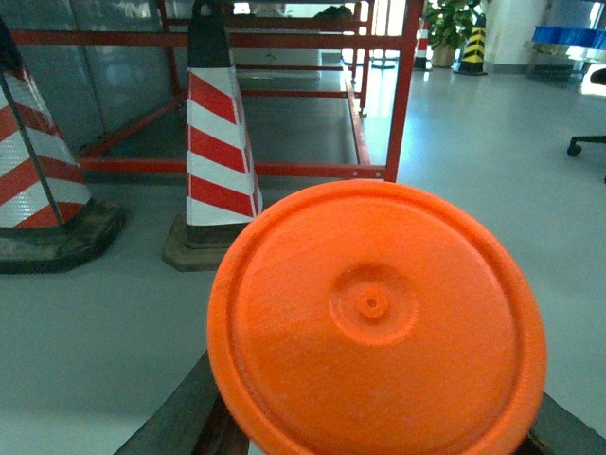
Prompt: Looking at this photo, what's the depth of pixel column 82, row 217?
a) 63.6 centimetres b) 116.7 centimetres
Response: b) 116.7 centimetres

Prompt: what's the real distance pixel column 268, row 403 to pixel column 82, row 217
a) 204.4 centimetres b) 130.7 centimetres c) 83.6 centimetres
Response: b) 130.7 centimetres

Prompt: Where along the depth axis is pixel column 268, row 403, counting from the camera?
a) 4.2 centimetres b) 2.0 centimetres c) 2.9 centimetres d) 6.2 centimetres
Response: d) 6.2 centimetres

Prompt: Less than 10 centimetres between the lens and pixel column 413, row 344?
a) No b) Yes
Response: b) Yes

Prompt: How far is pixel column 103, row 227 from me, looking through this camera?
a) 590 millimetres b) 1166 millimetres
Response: b) 1166 millimetres

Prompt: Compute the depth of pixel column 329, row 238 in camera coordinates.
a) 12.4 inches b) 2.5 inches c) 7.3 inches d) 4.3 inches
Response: b) 2.5 inches

